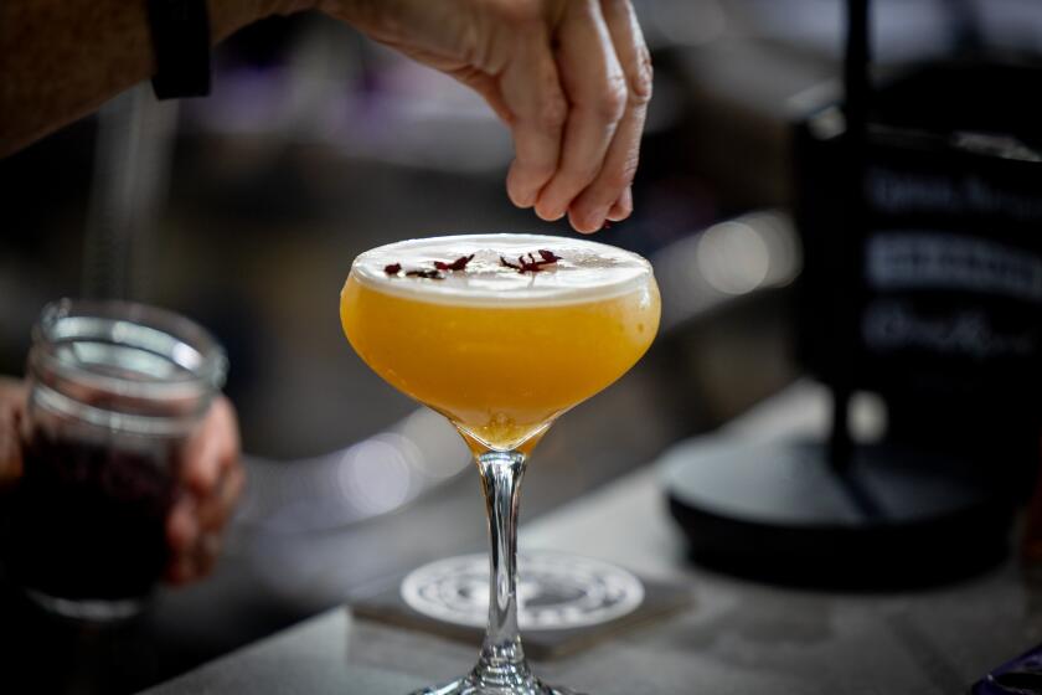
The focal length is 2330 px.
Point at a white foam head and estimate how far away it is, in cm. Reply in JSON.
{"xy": [500, 277], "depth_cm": 72.2}
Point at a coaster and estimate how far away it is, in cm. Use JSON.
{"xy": [541, 600], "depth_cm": 86.1}
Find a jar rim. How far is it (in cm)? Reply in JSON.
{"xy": [132, 335], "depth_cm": 96.9}
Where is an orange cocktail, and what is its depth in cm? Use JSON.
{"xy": [501, 327], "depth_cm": 70.6}
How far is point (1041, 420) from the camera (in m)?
0.955
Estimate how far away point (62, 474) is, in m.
0.865
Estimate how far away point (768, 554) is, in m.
0.899
